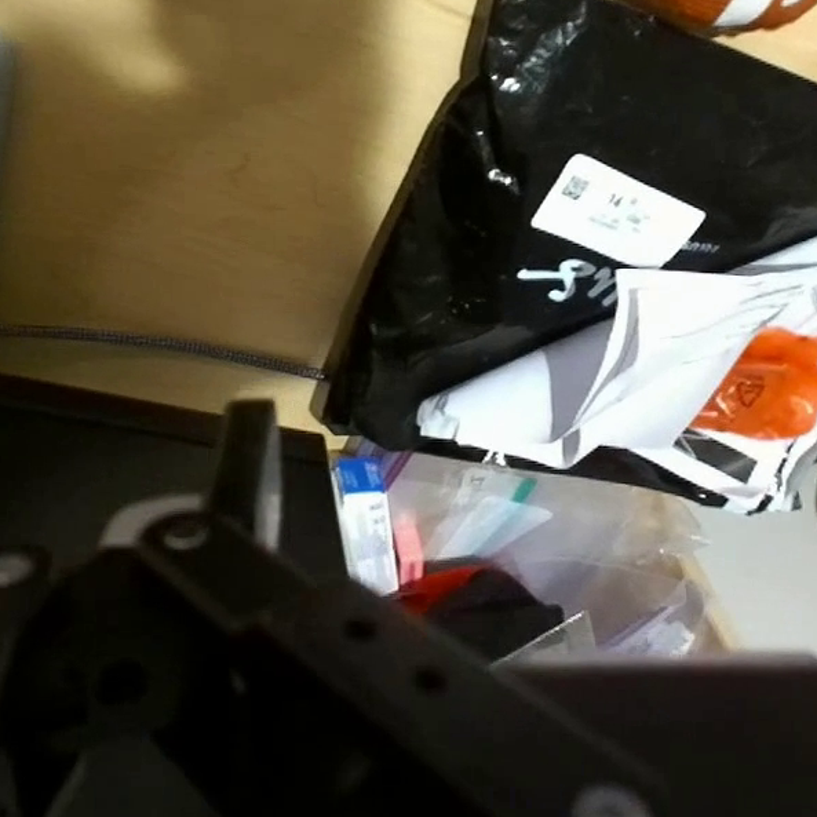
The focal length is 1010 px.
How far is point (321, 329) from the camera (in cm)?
59.6
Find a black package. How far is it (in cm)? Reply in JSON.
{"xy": [597, 84], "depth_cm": 50.5}
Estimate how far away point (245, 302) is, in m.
0.574
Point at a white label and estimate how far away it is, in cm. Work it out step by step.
Location: (609, 212)
Edge pixels: (601, 253), (637, 180)
Apparent size = √((637 − 601)² + (253 − 180)²) = 81 px
Real size ≈ 4.3 cm
Distance = focal length × real size / apparent size = 1010 × 4.3 / 81 = 53.6 cm
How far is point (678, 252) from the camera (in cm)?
56.9
